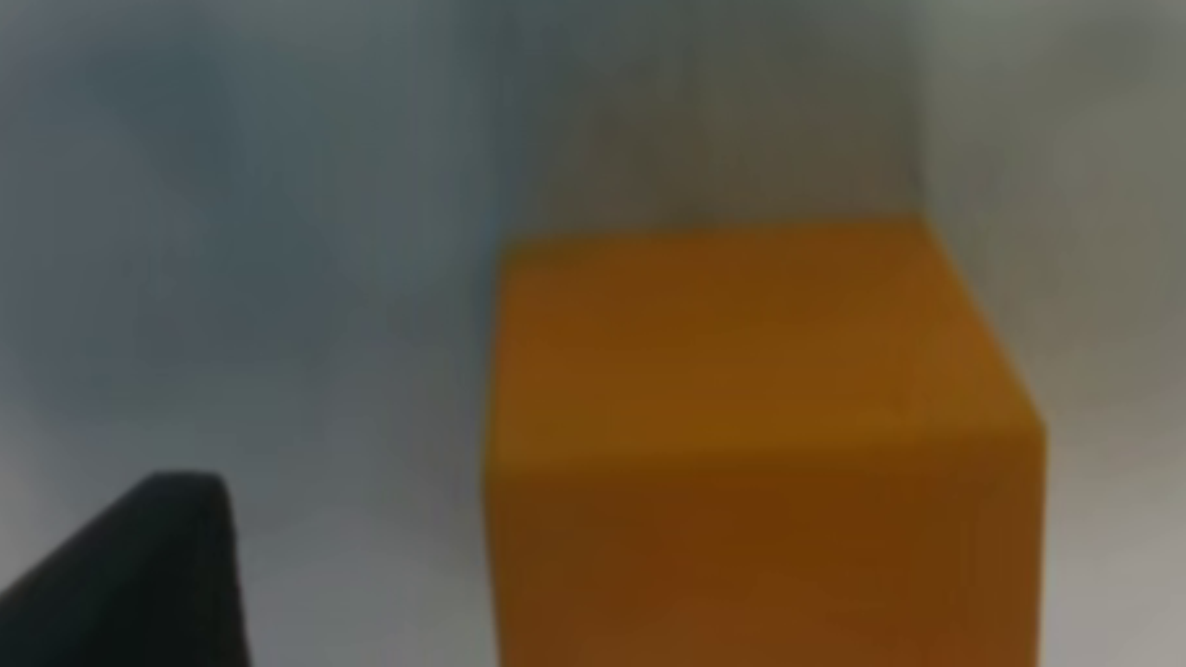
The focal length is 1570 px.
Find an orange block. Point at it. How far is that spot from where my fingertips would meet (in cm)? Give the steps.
Where the fingertips would meet: pixel (750, 524), depth ≈ 12.4 cm
Orange block: pixel (868, 572), depth ≈ 11.4 cm
Forward = object depth − fingertip depth = 11.4 − 12.4 = -1.0 cm
Right of the fingertips ≈ 0.8 cm
Down from the fingertips ≈ 0.1 cm
Distance = √(forward² + right² + down²) = √((-1.0)² + 0.8² + 0.1²) = 1.3 cm
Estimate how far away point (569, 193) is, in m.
0.14
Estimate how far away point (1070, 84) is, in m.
0.14
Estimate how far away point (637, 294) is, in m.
0.14
